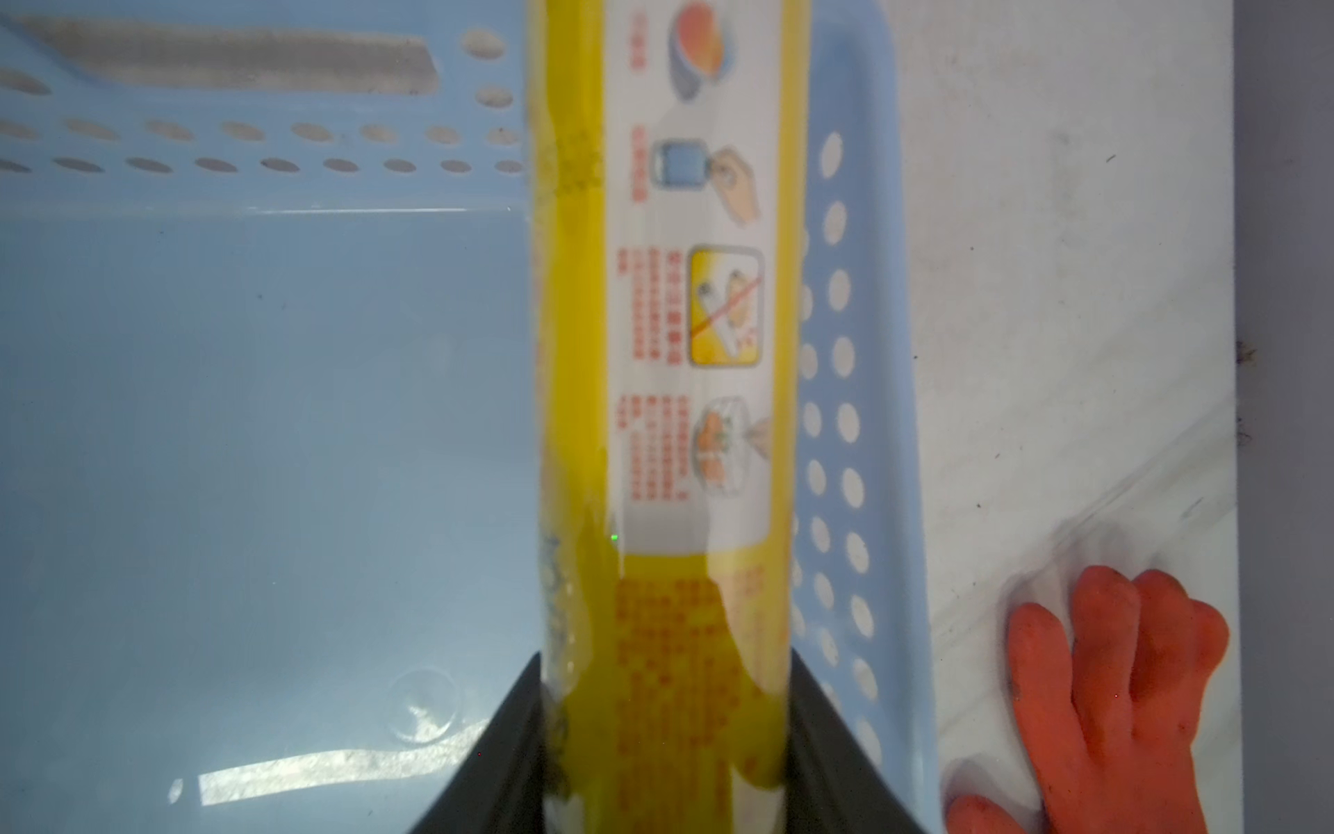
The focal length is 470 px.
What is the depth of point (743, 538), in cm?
6.5
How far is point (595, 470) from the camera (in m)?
0.064
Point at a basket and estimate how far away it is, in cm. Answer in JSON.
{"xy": [271, 615], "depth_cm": 14.6}
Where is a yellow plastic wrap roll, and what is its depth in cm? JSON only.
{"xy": [664, 88], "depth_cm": 6.0}
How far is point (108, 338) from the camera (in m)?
0.135
